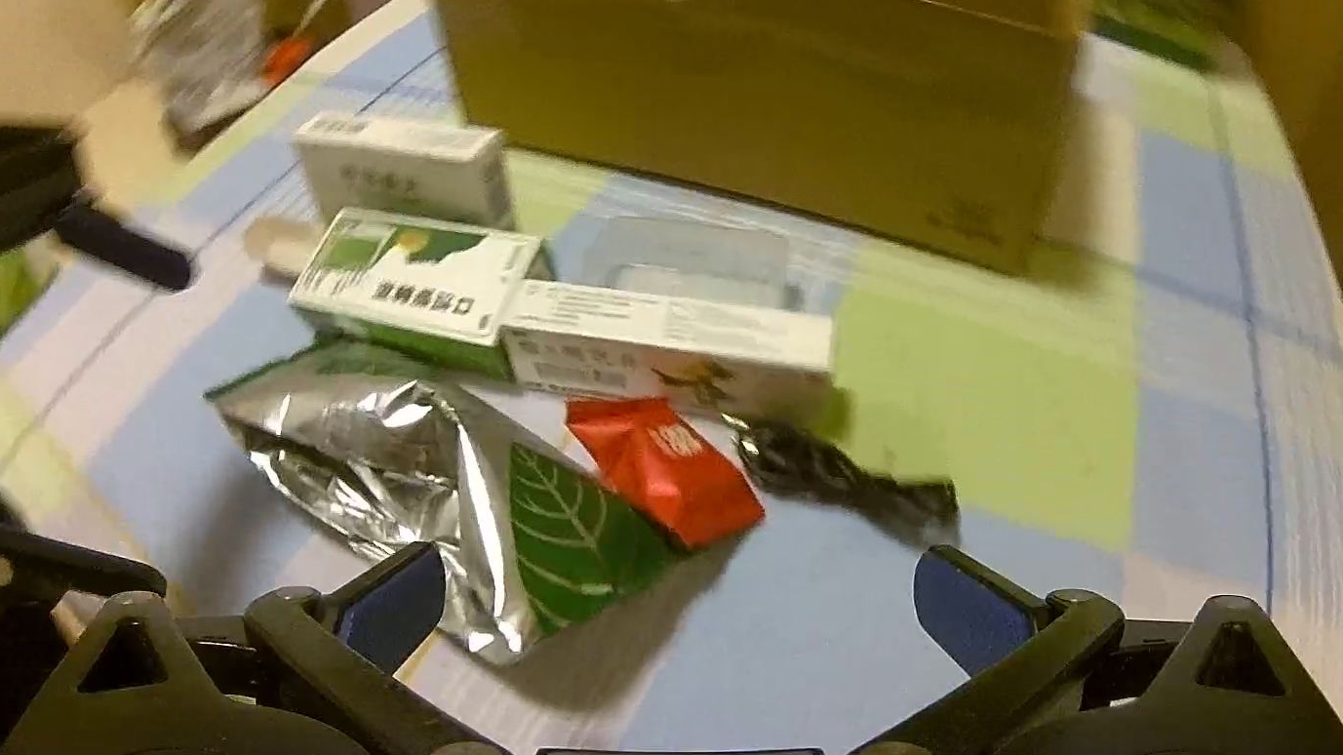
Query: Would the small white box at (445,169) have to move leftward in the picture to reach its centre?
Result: no
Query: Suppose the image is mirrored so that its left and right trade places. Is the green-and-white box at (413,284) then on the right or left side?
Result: right
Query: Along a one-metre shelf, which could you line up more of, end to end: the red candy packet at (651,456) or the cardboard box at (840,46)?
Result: the red candy packet
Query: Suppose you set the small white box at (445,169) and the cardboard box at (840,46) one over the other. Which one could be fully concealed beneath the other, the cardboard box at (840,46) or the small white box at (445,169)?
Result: the small white box
